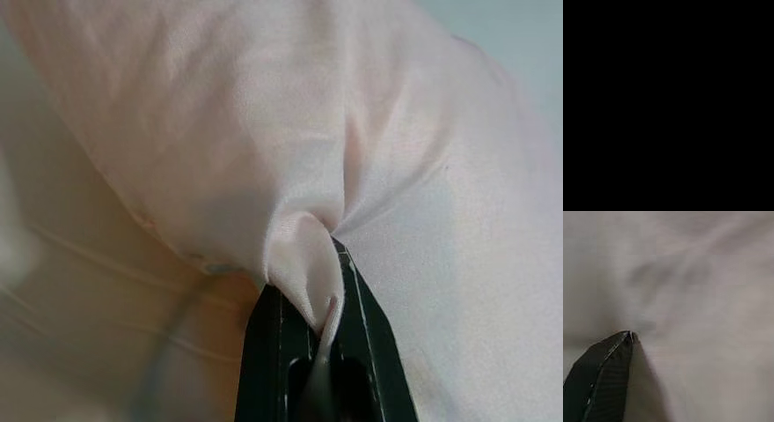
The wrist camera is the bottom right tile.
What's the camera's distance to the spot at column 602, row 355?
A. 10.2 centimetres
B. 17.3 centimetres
A. 10.2 centimetres
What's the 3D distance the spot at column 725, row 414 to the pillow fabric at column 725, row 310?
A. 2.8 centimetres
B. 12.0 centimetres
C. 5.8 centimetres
A. 2.8 centimetres
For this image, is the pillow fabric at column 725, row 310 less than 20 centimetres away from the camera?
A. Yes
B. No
A. Yes
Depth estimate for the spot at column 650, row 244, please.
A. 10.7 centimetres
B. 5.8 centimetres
A. 10.7 centimetres
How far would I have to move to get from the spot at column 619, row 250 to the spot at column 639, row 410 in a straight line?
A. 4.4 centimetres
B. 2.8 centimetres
A. 4.4 centimetres
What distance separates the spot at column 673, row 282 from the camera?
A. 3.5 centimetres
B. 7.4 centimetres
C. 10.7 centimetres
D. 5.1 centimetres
C. 10.7 centimetres
